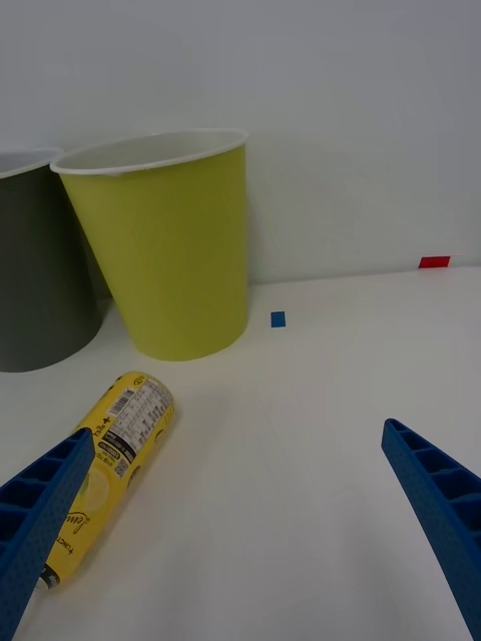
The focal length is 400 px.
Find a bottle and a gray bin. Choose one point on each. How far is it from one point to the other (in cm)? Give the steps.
Bottle: at (132, 417), depth ≈ 32.6 cm
Gray bin: at (47, 301), depth ≈ 45.8 cm
Offset in the image plane ≈ 17.0 cm
Depth offset = 45.8 - 32.6 = 13.2 cm
Distance = √(offset in the image plane² + depth offset²) = √(17.0² + 13.2²) = 21.5 cm
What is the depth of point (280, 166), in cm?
52.5
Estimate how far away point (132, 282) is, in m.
0.411
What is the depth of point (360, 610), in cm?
24.2
